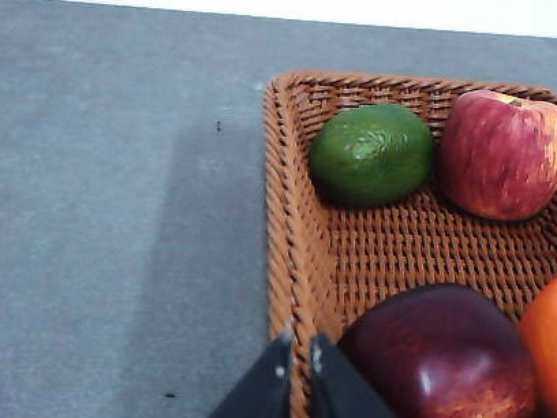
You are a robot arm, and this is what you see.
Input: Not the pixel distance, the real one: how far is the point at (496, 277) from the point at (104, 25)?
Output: My estimate is 48.9 cm.
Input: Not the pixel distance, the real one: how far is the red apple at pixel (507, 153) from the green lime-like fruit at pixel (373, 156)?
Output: My estimate is 7.1 cm.
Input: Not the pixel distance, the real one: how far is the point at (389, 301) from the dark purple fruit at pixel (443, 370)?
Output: My estimate is 3.5 cm.
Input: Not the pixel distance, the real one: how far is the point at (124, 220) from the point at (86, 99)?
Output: My estimate is 17.3 cm.
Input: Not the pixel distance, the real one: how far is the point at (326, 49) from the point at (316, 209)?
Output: My estimate is 34.8 cm.
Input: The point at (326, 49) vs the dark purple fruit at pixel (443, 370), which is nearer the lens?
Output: The dark purple fruit at pixel (443, 370) is closest.
